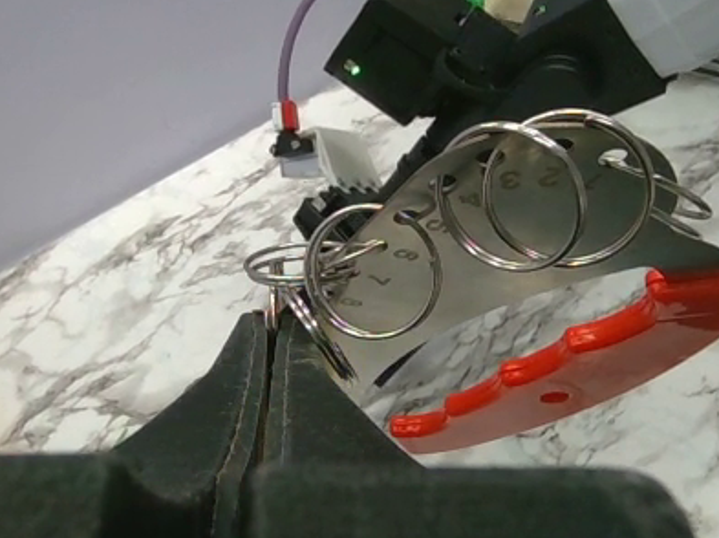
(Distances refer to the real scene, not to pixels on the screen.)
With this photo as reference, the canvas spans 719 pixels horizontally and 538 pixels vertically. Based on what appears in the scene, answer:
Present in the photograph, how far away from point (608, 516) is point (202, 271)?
628 millimetres

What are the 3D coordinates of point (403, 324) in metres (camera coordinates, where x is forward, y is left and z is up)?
(0.142, -0.008, -0.011)

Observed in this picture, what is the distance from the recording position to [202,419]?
0.297ft

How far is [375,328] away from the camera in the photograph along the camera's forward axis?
143 millimetres

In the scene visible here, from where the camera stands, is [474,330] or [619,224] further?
[474,330]

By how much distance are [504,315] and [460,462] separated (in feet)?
0.403

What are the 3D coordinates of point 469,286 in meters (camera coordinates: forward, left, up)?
(0.135, -0.020, -0.003)

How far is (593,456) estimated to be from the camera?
455mm

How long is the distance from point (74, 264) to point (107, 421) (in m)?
0.206

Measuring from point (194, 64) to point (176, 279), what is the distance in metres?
0.228

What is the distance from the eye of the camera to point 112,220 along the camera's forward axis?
2.379 ft

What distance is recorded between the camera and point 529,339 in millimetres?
523

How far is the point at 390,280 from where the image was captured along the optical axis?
13.7 cm

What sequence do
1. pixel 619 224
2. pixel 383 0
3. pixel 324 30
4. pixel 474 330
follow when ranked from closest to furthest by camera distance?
pixel 619 224 < pixel 383 0 < pixel 474 330 < pixel 324 30

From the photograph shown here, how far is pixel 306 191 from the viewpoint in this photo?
2.265 ft

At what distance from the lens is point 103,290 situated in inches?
25.81

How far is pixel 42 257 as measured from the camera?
708 millimetres

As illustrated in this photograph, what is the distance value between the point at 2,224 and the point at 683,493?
2.052 ft

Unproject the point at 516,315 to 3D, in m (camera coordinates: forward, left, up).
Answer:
(0.540, -0.115, -0.034)

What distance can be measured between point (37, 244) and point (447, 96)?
0.514 meters

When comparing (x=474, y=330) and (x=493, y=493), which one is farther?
(x=474, y=330)

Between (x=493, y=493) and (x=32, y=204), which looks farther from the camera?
(x=32, y=204)

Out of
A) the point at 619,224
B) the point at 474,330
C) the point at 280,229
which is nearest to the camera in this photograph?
the point at 619,224
